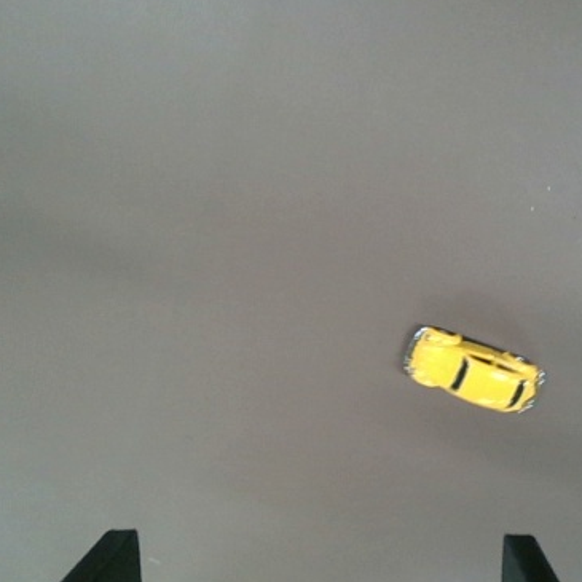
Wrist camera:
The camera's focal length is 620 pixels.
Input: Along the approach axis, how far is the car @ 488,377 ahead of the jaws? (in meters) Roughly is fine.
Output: That'd be 0.32 meters.
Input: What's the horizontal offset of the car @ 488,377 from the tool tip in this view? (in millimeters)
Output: 109 millimeters to the right, more or less.
